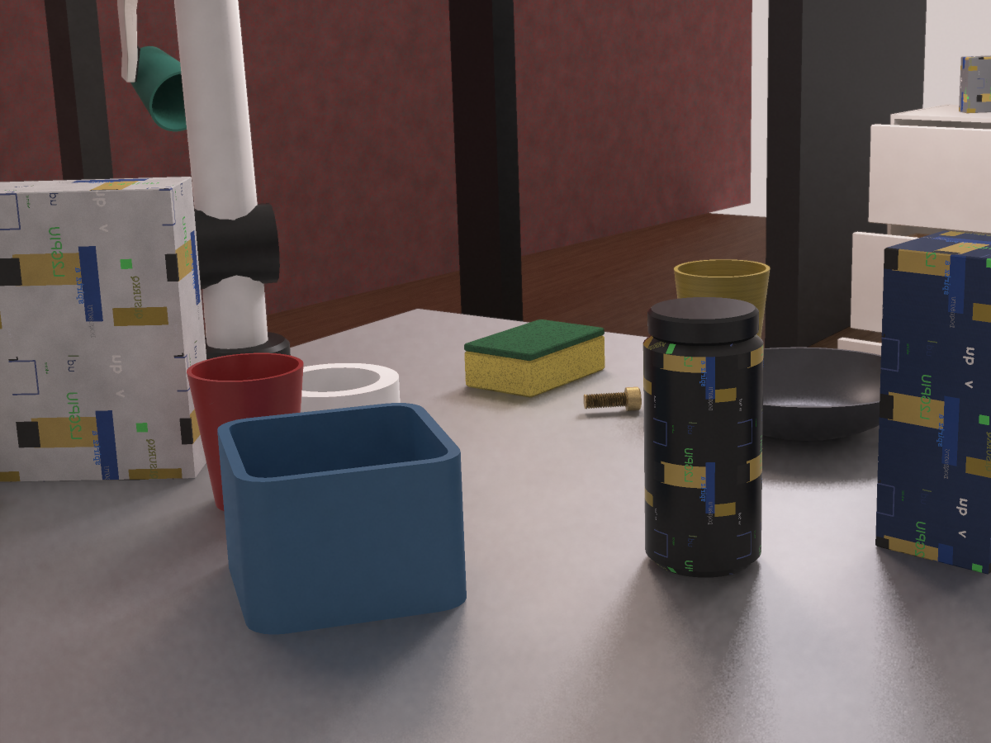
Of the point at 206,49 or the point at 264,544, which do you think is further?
the point at 206,49

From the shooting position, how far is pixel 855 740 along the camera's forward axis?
2.247ft

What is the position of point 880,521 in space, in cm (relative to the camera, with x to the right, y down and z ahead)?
(22.6, 8.8, 90.4)

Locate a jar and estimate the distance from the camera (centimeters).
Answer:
(703,436), 84.6 centimeters

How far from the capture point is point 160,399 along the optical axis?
1.06 m

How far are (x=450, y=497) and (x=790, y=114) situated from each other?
305.6 cm

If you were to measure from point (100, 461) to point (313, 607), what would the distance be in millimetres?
321

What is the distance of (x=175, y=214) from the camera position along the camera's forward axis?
3.409ft

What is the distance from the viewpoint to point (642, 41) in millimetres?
5602

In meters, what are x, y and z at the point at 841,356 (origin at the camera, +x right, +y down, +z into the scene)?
(0.272, -0.012, 1.211)

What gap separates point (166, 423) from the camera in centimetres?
106.8

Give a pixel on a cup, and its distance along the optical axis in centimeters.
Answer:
(167, 94), 180.1 centimeters

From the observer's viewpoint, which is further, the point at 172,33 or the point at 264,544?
the point at 172,33

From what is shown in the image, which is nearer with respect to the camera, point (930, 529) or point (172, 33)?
point (930, 529)

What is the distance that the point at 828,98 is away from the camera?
3816 millimetres

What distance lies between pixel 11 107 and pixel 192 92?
2.74 m

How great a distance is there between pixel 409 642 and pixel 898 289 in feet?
1.10

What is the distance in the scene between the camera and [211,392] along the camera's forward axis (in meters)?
0.98

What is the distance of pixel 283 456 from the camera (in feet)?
3.01
